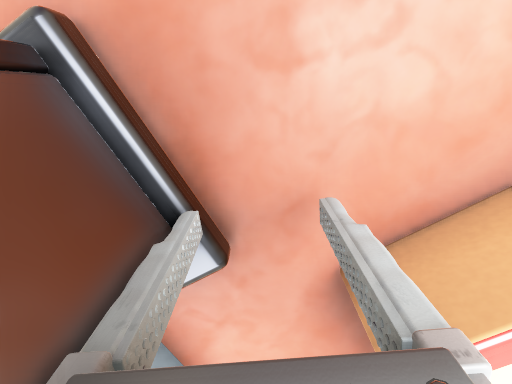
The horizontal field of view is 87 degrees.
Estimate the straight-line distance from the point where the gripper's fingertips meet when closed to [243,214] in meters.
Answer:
0.033

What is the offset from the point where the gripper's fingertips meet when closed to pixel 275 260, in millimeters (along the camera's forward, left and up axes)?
(45, -13, -39)

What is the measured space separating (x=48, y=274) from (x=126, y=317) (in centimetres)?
2.9

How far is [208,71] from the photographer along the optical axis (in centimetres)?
16.4

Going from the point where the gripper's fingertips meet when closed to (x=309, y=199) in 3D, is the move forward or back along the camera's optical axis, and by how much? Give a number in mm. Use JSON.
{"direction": "forward", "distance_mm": 26}

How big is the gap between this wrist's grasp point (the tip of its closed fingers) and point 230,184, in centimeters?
3.6

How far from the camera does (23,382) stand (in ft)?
0.225

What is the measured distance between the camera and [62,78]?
14.0cm

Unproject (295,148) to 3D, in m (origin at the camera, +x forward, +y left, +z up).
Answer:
(0.180, -0.026, 0.029)

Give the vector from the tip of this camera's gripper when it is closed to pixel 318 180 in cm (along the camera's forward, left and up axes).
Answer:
(2.1, -4.2, 2.3)

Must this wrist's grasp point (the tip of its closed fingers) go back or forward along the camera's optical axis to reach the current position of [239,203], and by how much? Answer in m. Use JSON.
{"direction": "forward", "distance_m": 0.027}

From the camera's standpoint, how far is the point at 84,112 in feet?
0.478

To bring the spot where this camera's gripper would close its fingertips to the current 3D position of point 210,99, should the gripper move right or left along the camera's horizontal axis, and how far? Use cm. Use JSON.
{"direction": "left", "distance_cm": 3.1}

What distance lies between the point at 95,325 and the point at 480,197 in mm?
241

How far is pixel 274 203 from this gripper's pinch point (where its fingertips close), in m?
0.030

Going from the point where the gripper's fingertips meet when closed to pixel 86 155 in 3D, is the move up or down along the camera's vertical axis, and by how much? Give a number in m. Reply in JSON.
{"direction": "up", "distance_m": 0.033}

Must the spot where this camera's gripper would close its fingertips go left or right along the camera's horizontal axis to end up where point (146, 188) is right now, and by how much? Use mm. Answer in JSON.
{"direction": "left", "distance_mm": 68}

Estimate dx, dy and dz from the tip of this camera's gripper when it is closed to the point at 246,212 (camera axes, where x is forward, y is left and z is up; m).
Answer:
(0.030, 0.009, 0.000)

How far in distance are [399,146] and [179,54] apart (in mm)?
152

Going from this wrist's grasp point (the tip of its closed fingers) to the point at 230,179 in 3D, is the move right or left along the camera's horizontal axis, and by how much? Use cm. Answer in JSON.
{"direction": "left", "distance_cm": 2.0}
